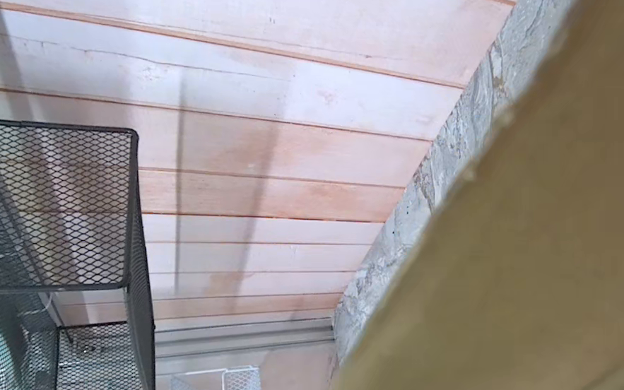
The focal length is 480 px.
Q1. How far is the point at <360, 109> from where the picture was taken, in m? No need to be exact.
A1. 0.42 m.

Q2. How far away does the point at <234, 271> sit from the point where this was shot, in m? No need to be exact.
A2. 0.61 m.

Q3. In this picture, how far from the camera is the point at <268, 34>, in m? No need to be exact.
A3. 0.35 m.

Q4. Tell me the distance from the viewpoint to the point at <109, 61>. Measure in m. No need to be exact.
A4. 0.36 m.

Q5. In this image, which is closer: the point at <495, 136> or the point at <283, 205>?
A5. The point at <495, 136>.

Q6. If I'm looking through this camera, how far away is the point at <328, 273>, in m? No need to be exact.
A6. 0.65 m.

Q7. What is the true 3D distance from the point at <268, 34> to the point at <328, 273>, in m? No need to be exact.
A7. 0.36 m.

